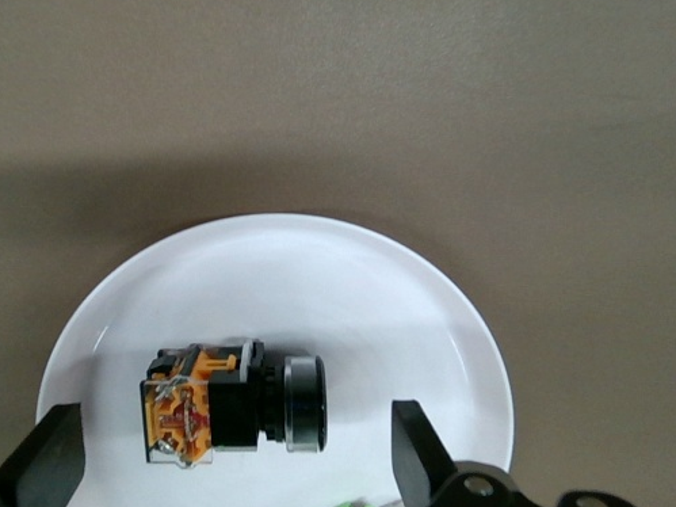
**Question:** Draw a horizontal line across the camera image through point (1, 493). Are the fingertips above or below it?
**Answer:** The fingertips appear above point (1, 493) in the camera image.

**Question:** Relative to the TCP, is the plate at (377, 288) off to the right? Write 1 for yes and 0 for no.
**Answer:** 1

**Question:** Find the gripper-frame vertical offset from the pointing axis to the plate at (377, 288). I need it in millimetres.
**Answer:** Move the gripper 28mm up.

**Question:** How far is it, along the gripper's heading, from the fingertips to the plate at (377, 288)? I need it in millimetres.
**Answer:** It's 44mm.

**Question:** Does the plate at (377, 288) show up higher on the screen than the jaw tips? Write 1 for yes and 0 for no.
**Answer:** 1.

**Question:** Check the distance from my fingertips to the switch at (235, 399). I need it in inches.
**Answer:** 0.9in away.

